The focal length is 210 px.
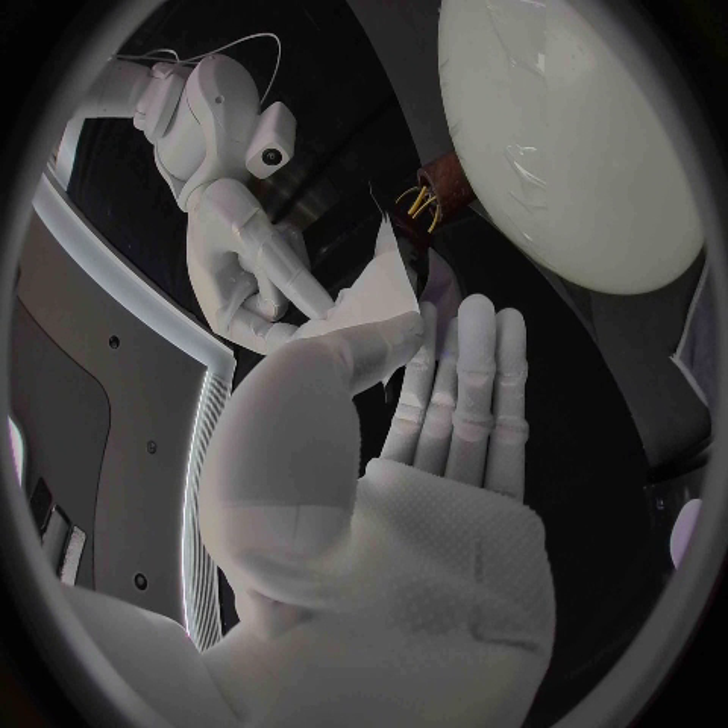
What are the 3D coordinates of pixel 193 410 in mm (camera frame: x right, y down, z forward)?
(-1132, 238, 1060)

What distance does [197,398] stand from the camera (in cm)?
111.4

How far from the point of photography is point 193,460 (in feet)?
3.138

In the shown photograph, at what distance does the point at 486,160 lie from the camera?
0.060 m

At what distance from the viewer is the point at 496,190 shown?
0.067 metres

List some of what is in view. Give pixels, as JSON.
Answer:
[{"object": "white folded sheet face mask", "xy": [379, 296]}]

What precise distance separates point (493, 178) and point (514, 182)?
0.043 ft

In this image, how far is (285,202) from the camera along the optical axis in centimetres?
87.1

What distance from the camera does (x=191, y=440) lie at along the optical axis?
99.2 centimetres

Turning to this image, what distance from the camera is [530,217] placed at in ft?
0.193

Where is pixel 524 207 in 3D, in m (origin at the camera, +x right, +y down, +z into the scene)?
(0.062, -0.050, 0.058)

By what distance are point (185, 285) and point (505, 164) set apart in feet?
5.268

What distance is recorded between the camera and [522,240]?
0.250 feet
